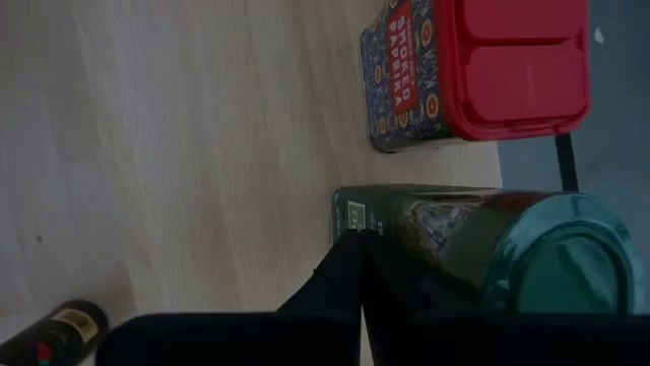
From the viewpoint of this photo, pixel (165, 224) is 0.15 m away.
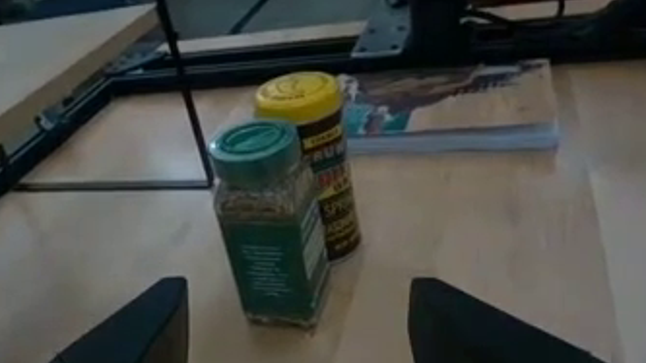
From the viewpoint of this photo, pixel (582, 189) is 0.42 m away.
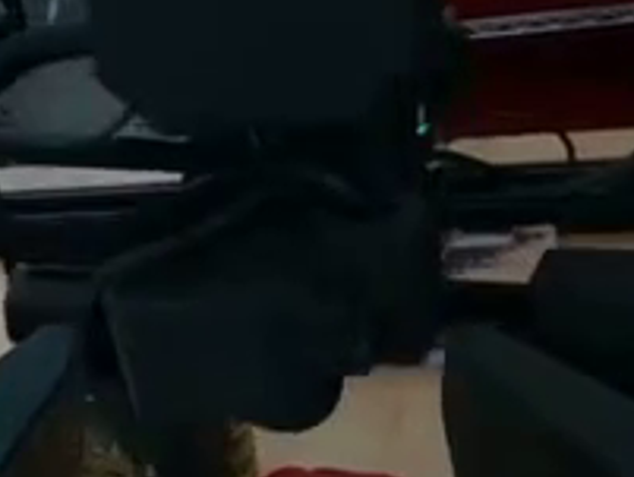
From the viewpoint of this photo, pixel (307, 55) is 0.18 m away.
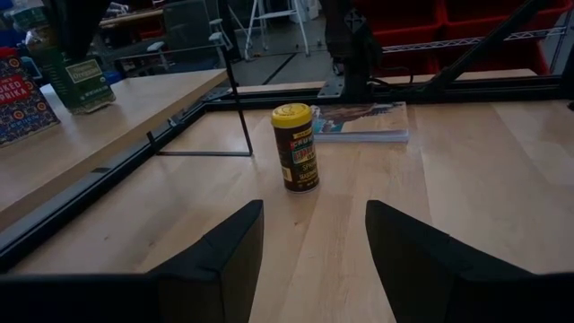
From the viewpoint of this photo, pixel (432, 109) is 0.53 m away.
